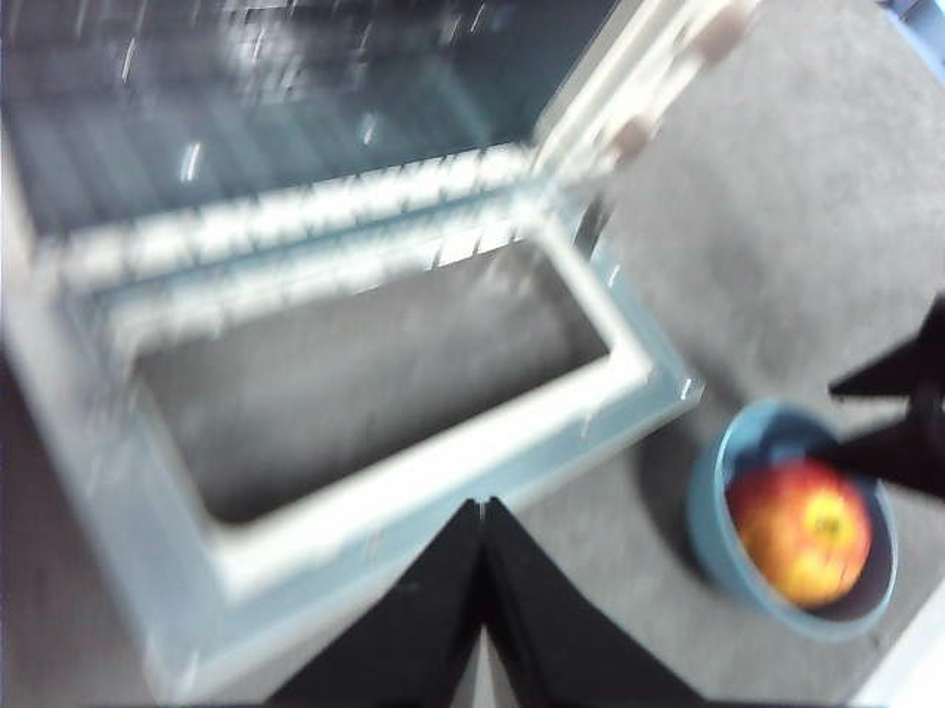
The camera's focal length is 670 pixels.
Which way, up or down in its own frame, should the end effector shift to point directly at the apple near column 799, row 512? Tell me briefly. You'd move down.
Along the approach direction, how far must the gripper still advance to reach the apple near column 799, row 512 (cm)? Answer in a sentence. Ignoring sideways offset, the apple near column 799, row 512 is ahead of the fingertips along the approach axis by 19.6 centimeters.
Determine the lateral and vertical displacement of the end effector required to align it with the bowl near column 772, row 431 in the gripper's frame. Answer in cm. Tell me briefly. Go 16.9 centimeters to the right and 11.0 centimeters down.
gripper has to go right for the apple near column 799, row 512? Yep
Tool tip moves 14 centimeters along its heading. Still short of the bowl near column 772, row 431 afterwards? Yep
